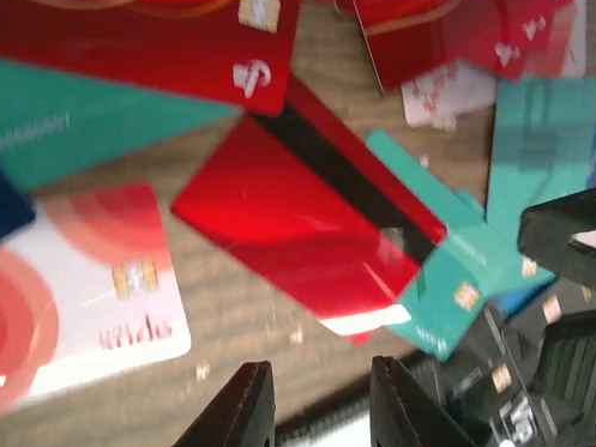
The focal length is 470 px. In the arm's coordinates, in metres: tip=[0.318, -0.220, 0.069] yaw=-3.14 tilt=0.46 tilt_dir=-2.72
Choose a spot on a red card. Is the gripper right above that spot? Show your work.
Red card: at (293, 195)
Spot straight below the gripper: (243, 285)
Offset right in the image ≈ 0.017 m
Offset up in the image ≈ 0.027 m
Image right, in the arm's axes = (cos(yaw), sin(yaw)) = (cos(-3.14), sin(-3.14)) = (-1.000, -0.002)
Image up, in the arm's axes = (-sin(yaw), cos(yaw)) = (0.002, -1.000)
Move = offset right × image right + offset up × image up = 0.017 × (-1.000, -0.002) + 0.027 × (0.002, -1.000) = (-0.017, -0.027) m
New position = tip + move = (0.318, -0.220) + (-0.017, -0.027) = (0.301, -0.247) m
Distance to move = √((-0.017)² + (-0.027)²) = 0.032 m
Lined up (within 0.02 m)? 0.032 ≥ 0.02, so no
